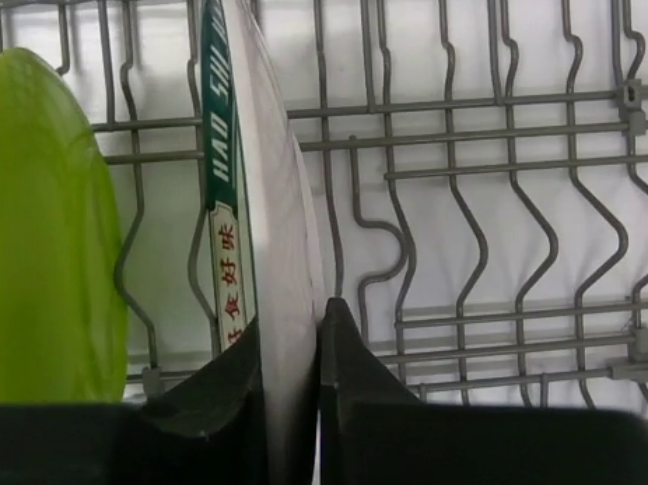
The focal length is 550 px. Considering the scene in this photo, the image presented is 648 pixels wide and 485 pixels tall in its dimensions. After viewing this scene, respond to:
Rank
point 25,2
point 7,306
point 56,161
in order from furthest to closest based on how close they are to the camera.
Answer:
1. point 25,2
2. point 56,161
3. point 7,306

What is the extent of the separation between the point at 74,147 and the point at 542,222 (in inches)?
8.00

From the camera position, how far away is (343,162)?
25.6 cm

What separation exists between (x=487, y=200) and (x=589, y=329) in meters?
0.08

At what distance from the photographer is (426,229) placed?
259 mm

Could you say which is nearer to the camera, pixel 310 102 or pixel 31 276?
pixel 31 276

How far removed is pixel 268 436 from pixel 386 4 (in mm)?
231

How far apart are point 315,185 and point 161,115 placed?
7.8 centimetres

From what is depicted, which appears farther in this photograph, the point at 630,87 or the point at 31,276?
the point at 630,87

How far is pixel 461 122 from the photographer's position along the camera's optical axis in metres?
0.26

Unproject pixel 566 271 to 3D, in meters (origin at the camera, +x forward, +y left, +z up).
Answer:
(0.261, -0.116, -0.014)

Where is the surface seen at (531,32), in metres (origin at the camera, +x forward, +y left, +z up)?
(0.254, -0.097, 0.098)

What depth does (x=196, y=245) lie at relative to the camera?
255 mm

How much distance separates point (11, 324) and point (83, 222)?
4.4 centimetres

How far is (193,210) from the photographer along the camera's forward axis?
0.26m

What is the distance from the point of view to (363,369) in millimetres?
93

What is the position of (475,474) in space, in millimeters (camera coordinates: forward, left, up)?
(31, -9, -13)

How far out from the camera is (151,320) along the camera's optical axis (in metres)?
0.26

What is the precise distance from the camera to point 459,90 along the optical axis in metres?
0.26

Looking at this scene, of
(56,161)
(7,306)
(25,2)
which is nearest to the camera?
(7,306)

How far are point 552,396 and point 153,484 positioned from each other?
0.866 feet

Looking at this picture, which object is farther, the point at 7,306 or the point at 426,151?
the point at 426,151

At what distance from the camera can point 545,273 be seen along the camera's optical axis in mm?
261
